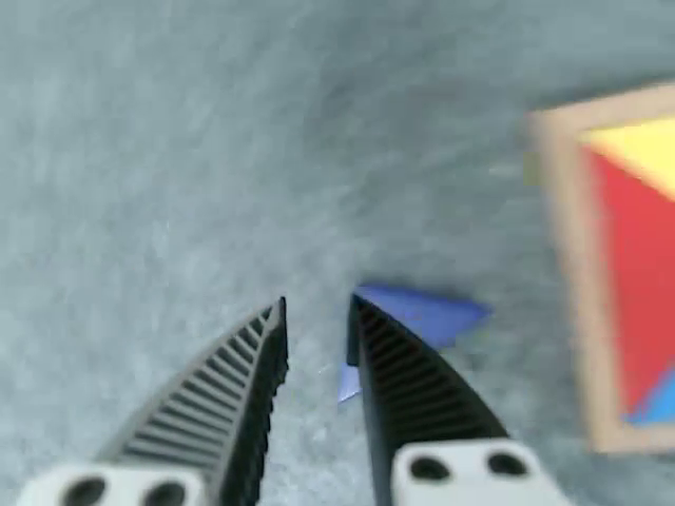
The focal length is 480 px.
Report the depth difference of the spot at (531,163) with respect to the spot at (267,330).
The spot at (531,163) sits 0.055m further back.
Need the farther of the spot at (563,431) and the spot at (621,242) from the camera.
That would be the spot at (563,431).
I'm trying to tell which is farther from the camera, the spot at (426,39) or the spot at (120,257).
It would be the spot at (120,257).
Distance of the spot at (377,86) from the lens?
Estimated at 0.160m.
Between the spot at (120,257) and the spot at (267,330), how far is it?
About 0.102m, straight-line.
